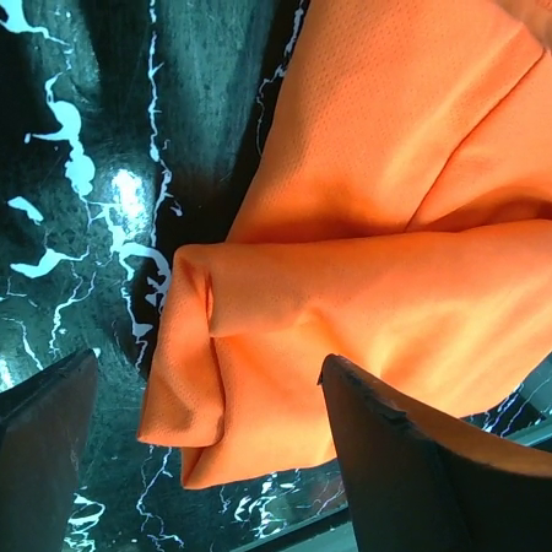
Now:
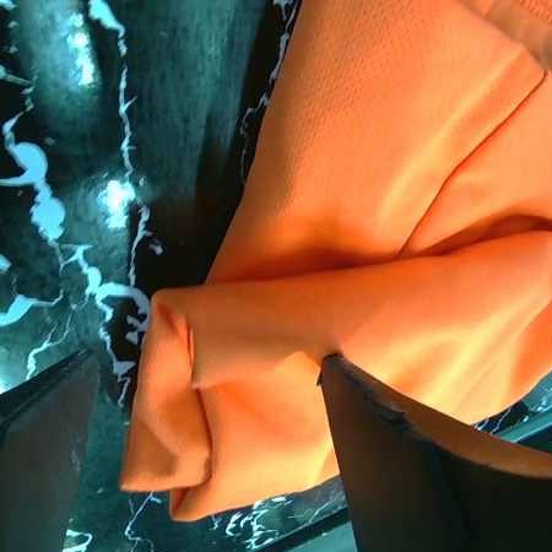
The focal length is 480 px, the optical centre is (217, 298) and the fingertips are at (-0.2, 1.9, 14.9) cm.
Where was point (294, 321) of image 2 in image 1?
[306, 278]
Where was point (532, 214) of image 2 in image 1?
[536, 194]
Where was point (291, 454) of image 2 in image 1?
[300, 422]
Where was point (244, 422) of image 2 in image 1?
[257, 384]
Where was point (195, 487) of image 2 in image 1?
[208, 448]
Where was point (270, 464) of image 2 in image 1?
[280, 429]
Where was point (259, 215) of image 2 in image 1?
[276, 176]
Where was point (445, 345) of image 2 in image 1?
[453, 314]
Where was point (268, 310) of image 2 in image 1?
[282, 267]
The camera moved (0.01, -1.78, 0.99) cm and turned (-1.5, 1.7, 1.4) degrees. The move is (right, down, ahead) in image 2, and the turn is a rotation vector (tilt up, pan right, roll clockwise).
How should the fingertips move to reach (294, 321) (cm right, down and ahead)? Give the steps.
Same point in image 1: (306, 278)
Lens distortion: small
Without the rotation = (306, 278) rotated by (1.5, -1.7, -1.4) degrees = (291, 264)
Disparity in y = 264 - 321 = -57 px
Pixels from centre = 264 - 298 = -34 px
Depth = (focal length * move down - pixels from centre * move ahead) / disparity = (480 * (-1.78) - (-34) * 0.99) / (-57) = (-854.4 - (-33.66)) / (-57) = -820.74 / (-57) = 14.4 cm
Right of the camera = (x - centre x) * depth / focal length = (294 - 217) * 14.4 / 480 = 2.3 cm
Down from the camera = (y - centre y) * depth / focal length = (321 - 298) * 14.4 / 480 = 0.7 cm
Offset = (right, down, depth) - fingertips = (2.3, 0.7, 14.4) - (-0.2, 1.9, 14.9) = (2.5, -1.2, -0.5) cm
Between the fingers? maybe
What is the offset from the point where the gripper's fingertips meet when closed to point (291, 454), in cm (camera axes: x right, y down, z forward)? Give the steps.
Same point in image 1: (300, 422)
Lens distortion: small
Without the rotation = (300, 422) rotated by (1.5, -1.7, -1.4) degrees = (288, 406)
Disparity in y = 406 - 454 = -48 px
Pixels from centre = 406 - 298 = 108 px
Depth = (focal length * move down - pixels from centre * move ahead) / disparity = (480 * (-1.78) - 108 * 0.99) / (-48) = (-854.4 - 106.92) / (-48) = -961.32 / (-48) = 20.0 cm
Right of the camera = (x - centre x) * depth / focal length = (291 - 217) * 20.0 / 480 = 3.1 cm
Down from the camera = (y - centre y) * depth / focal length = (454 - 298) * 20.0 / 480 = 6.5 cm
Offset = (right, down, depth) - fingertips = (3.1, 6.5, 20.0) - (-0.2, 1.9, 14.9) = (3.3, 4.6, 5.1) cm
Between the fingers? no
